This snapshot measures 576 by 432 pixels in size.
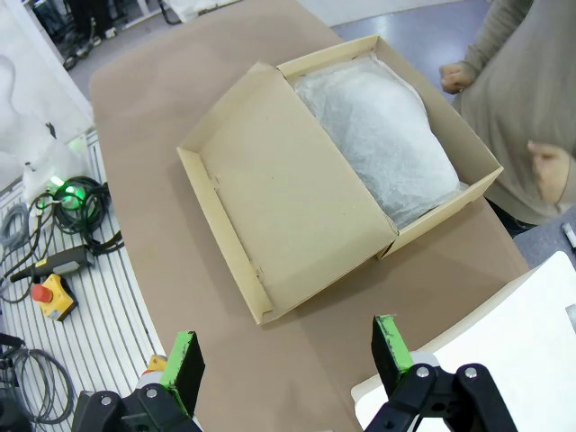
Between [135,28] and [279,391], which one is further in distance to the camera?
[135,28]

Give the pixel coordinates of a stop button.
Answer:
(46, 297)

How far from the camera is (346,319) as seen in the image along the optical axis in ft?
1.439

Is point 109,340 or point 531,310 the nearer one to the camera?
point 531,310

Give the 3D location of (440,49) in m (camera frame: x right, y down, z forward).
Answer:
(0.935, -1.046, 1.599)

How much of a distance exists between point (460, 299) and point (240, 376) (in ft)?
1.094

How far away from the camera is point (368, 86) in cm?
45.0

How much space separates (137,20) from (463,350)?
9.261 feet

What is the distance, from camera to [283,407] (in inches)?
16.33

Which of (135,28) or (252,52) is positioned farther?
(135,28)

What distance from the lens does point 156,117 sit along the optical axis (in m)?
0.668

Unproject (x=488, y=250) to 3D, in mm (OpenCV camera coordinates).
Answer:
(301, 36, 417)

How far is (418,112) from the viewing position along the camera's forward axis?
436 millimetres

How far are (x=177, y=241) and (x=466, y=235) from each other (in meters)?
0.465

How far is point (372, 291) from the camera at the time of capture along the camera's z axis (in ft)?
1.457

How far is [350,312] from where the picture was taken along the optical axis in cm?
44.0

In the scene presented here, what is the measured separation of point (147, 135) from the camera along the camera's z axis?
2.145 ft

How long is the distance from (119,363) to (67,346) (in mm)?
152
